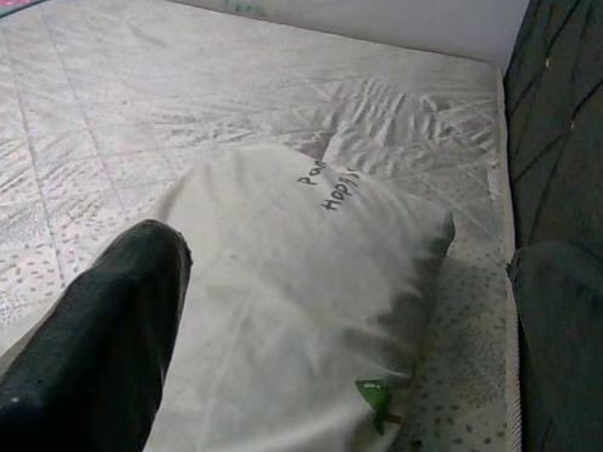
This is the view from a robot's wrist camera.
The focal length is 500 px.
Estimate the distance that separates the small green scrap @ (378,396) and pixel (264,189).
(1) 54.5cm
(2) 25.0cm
2

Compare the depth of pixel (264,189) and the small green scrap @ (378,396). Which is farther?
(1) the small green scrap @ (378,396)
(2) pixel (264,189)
2

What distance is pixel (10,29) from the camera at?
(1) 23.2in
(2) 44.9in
2

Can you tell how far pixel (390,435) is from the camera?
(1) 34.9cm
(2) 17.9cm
1

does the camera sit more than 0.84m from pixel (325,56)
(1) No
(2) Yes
2

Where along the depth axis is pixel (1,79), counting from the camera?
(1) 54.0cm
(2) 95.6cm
2

